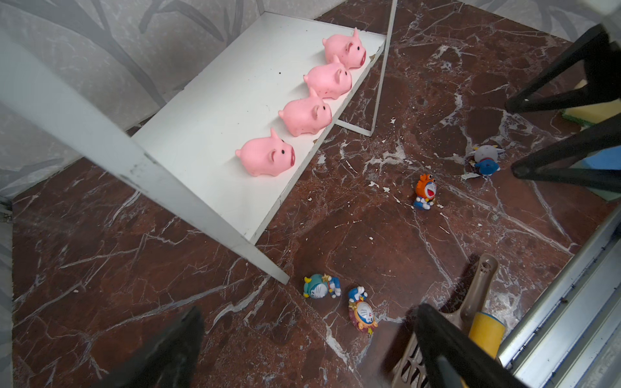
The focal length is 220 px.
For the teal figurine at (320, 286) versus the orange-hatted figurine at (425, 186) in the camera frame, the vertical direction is down.
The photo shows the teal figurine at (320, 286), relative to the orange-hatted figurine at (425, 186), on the left.
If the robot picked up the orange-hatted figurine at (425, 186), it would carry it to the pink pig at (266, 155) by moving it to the left in the frame.
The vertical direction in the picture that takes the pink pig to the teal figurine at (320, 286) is down.
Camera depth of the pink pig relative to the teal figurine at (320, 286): closer.
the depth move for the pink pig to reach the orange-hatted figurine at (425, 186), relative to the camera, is farther
